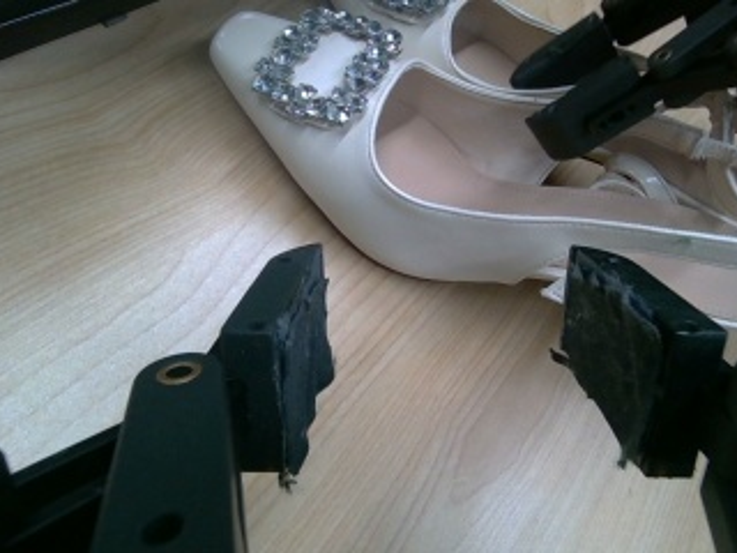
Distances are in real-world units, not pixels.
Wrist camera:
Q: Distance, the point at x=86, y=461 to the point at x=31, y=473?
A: About 0.2 inches.
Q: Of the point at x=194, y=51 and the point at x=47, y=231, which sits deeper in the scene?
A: The point at x=194, y=51.
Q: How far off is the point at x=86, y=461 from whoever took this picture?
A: About 2.6 inches.
